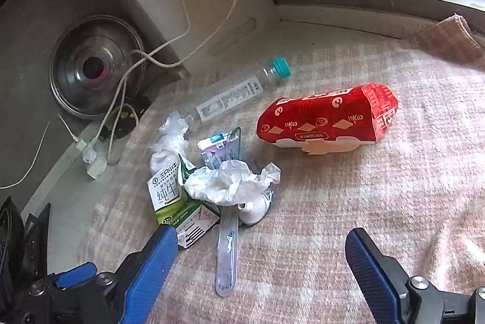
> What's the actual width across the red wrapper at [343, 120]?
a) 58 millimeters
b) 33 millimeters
a)
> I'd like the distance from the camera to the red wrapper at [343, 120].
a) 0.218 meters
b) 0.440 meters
a)
